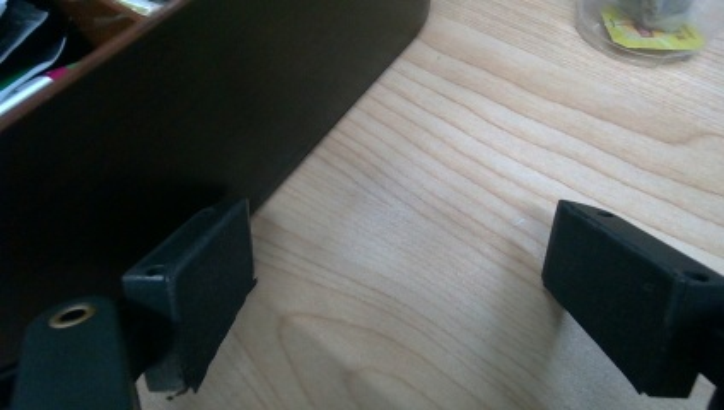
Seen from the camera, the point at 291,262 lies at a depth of 10 centimetres.
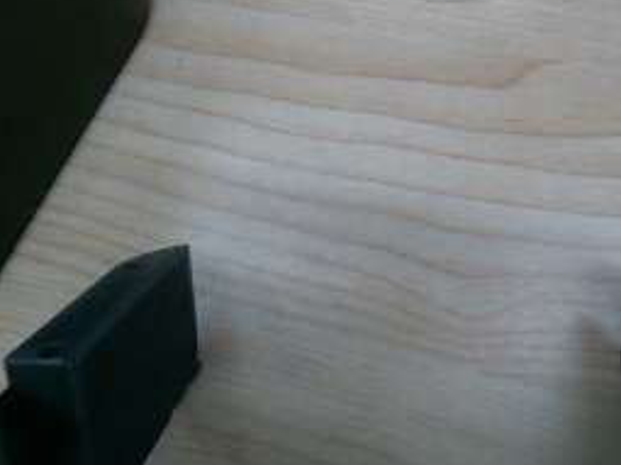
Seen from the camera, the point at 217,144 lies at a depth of 13 centimetres.
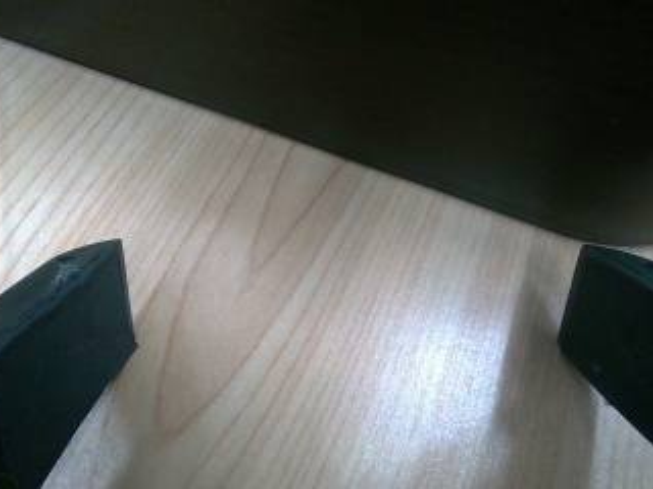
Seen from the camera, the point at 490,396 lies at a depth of 9 centimetres.
